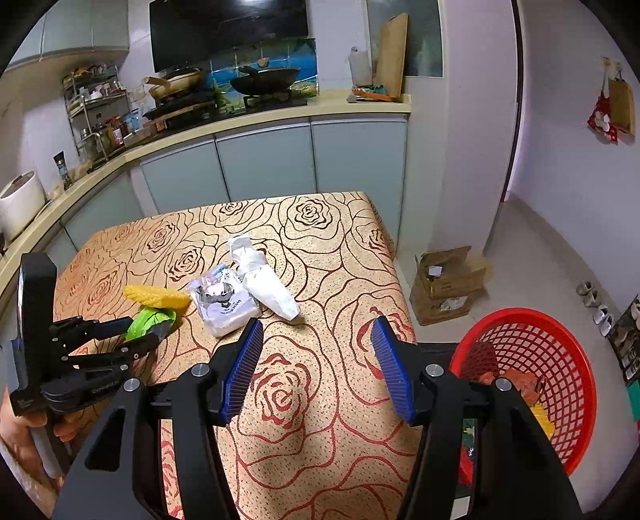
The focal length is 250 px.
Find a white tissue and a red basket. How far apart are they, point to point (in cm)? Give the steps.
White tissue: at (256, 273), depth ≈ 21.3 cm
Red basket: at (507, 331), depth ≈ 20.9 cm
Difference across the image ≈ 27.7 cm
Depth difference = 21.3 − 20.9 = 0.4 cm
Distance = √(difference across the image² + depth difference²) = √(27.7² + 0.4²) = 27.7 cm
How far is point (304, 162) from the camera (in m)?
0.892
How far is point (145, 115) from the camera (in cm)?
74.9
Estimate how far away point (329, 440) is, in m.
0.139
